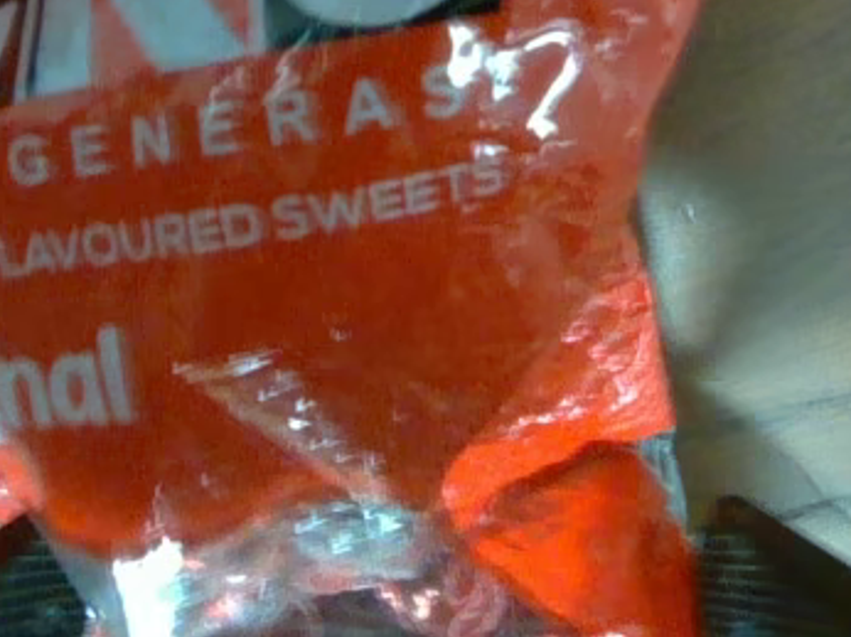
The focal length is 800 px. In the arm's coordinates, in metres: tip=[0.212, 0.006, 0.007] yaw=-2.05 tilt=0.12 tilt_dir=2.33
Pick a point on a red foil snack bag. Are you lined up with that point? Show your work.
Red foil snack bag: at (146, 111)
Going straight down, the gripper lands at: (391, 562)
Gap right in the image ≈ -0.021 m
Gap up in the image ≈ 0.054 m
Image right, in the arm's axes = (cos(yaw), sin(yaw)) = (cos(-2.05), sin(-2.05)) = (-0.461, -0.887)
Image up, in the arm's axes = (-sin(yaw), cos(yaw)) = (0.887, -0.461)
Move = gap right × image right + gap up × image up = -0.021 × (-0.461, -0.887) + 0.054 × (0.887, -0.461) = (0.058, -0.006) m
Target = tip + move = (0.212, 0.006) + (0.058, -0.006) = (0.270, 0.000) m
Length of the move = √(0.058² + (-0.006)²) = 0.058 m
Lined up (within 0.02 m)? 0.058 ≥ 0.02, so no
